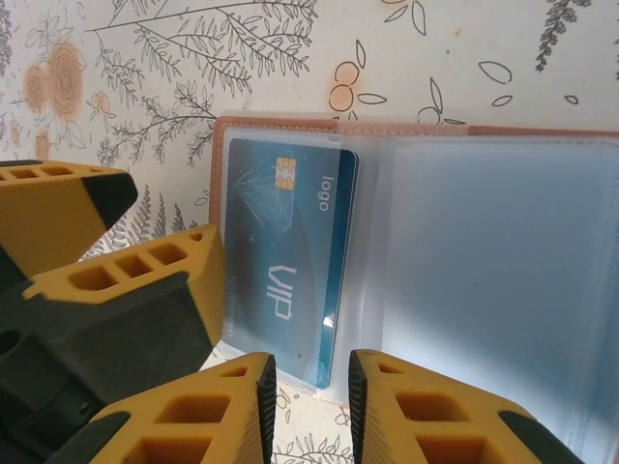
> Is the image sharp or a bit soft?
A bit soft
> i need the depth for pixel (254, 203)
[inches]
approximately 5.7 inches
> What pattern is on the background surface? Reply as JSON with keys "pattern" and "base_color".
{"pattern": "leaves and flowers", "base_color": "off-white"}
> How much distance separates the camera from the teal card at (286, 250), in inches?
approximately 5.5 inches
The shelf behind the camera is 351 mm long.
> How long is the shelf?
351 mm
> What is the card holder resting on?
The card holder is resting on a surface with a printed plant pattern.
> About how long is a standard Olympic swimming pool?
A standard Olympic swimming pool is 50 metres long.
